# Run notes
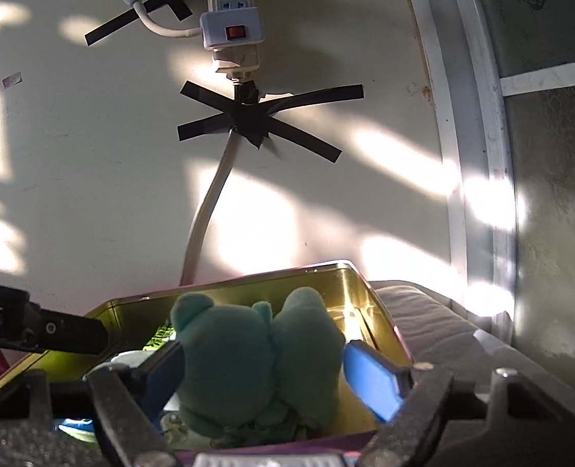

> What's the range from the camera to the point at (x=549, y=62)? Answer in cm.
Approximately 31.0 cm
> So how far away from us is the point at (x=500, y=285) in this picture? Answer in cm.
Approximately 46.6 cm
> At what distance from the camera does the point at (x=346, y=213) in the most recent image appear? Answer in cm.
Approximately 49.0 cm
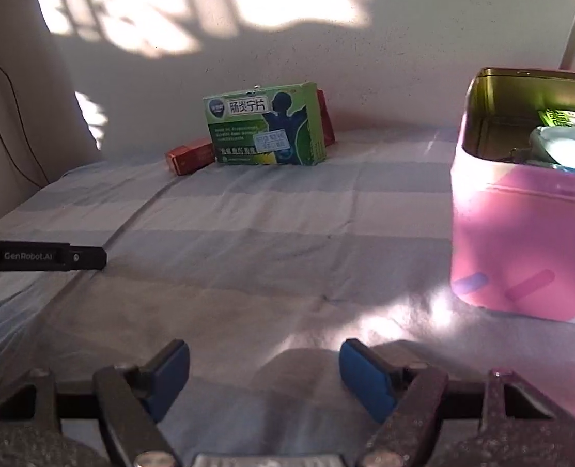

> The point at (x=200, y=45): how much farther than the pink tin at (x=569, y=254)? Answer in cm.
Approximately 33.8 cm
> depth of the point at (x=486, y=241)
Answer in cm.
Approximately 14.5 cm
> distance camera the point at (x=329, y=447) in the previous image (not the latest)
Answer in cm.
Approximately 12.7 cm
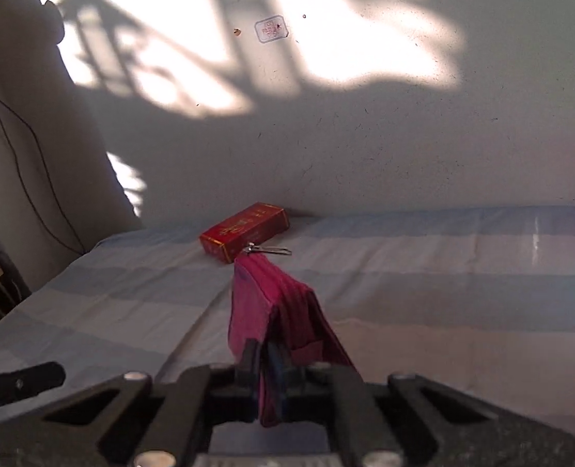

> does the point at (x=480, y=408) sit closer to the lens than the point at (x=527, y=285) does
Yes
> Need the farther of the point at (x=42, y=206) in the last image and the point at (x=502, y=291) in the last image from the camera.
The point at (x=42, y=206) in the last image
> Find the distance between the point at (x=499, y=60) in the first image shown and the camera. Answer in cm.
Approximately 39.1 cm
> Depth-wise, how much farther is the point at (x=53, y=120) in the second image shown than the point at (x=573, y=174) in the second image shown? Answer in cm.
Approximately 51.5 cm
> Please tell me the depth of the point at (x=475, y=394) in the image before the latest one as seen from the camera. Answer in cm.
Approximately 7.6 cm
